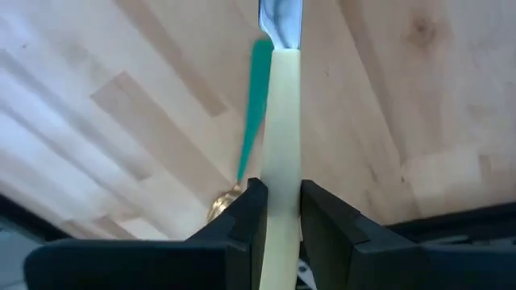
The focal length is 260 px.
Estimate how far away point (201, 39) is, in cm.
16.0
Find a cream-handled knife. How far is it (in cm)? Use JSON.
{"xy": [280, 138], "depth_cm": 11.0}
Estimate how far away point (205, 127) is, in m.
0.206
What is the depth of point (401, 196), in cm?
22.9
